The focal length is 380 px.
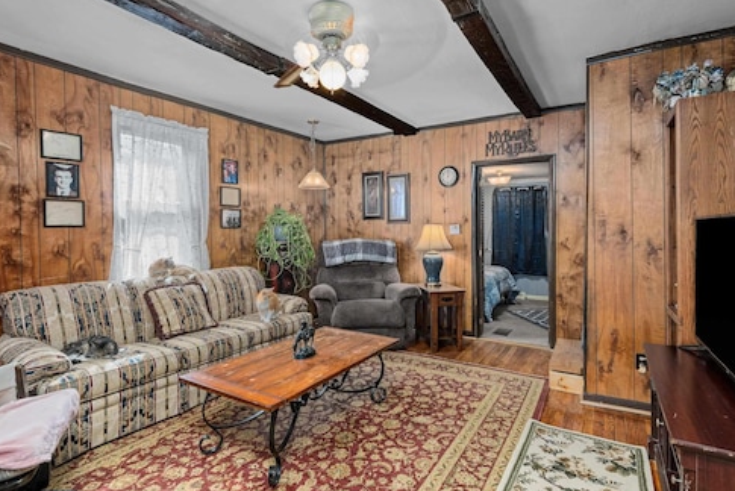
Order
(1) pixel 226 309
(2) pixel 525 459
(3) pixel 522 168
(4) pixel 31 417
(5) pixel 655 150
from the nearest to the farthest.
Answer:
(4) pixel 31 417 < (2) pixel 525 459 < (5) pixel 655 150 < (1) pixel 226 309 < (3) pixel 522 168

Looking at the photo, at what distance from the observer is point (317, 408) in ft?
9.10

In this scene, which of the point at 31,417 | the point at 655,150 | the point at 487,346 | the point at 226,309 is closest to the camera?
the point at 31,417

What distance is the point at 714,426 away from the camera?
1.32 meters

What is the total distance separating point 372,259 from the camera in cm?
482

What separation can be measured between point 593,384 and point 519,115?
279cm

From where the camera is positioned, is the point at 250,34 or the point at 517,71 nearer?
the point at 250,34

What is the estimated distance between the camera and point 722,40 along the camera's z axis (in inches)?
93.5

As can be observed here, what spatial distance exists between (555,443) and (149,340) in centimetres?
297

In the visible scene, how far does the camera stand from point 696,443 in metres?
1.21

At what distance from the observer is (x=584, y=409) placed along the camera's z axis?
275 cm

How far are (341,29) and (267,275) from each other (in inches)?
119

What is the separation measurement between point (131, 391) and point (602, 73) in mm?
3877

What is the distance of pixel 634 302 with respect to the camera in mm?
2700

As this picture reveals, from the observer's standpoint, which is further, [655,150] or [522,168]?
[522,168]

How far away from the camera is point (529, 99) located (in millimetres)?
3436

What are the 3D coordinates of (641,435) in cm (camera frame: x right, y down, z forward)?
(170, 118, 240)

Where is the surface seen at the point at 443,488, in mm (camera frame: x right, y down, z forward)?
(376, 1203, 1940)

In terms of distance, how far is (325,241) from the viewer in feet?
16.7

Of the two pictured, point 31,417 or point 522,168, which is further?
point 522,168

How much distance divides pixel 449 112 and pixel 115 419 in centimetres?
396

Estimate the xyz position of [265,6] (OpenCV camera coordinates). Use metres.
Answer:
(-0.57, -1.33, 2.11)

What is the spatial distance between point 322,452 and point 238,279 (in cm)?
207
